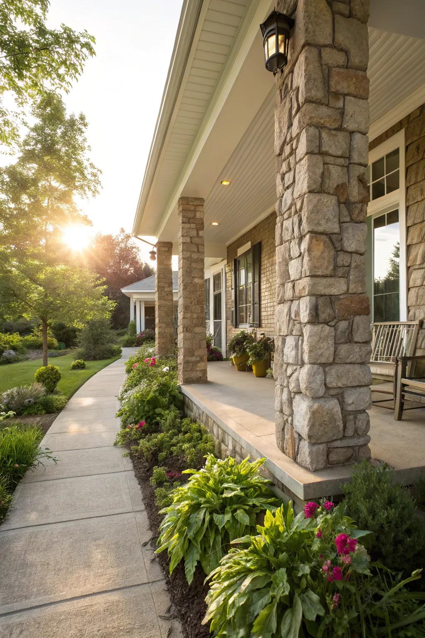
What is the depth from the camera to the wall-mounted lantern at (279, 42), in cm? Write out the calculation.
Edge pixels: (279, 12), (269, 71)
Real span parallel to the image plane ≈ 34.0 cm
Apparent span = sqrt((279 - 269)^2 + (71 - 12)^2) = 60 px
Focal length ≈ 360 px
Depth = focal length * real span / apparent span = 360 * 34.0 / 60 = 204.0 cm
